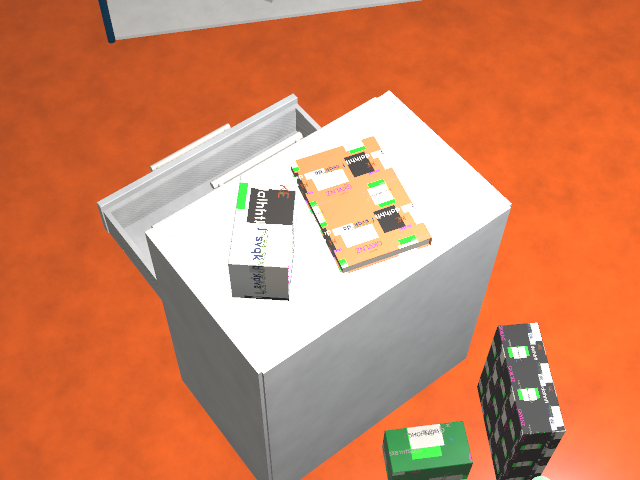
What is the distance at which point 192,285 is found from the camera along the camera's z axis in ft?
3.769

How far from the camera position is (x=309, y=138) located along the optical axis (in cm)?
128.0

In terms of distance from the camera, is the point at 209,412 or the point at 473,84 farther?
the point at 473,84

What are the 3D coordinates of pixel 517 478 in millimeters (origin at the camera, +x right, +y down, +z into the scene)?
(295, 356, 1421)

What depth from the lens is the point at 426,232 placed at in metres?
1.176

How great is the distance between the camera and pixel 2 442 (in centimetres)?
147.8

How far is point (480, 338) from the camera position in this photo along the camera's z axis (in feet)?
5.211

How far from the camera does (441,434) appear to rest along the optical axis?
1421 millimetres

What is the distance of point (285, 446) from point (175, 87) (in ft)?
2.853

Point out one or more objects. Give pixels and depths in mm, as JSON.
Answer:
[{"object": "box", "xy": [427, 452], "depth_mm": 1405}]

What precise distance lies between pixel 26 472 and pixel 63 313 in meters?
0.278

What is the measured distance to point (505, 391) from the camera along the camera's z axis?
4.439 ft

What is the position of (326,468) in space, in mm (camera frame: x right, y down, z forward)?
(10, 350, 1460)

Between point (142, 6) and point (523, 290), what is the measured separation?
100.3 cm

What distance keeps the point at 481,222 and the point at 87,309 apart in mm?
737

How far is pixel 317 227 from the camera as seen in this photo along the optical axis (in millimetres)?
1199

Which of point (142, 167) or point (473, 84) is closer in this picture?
point (142, 167)

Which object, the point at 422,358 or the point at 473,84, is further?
the point at 473,84
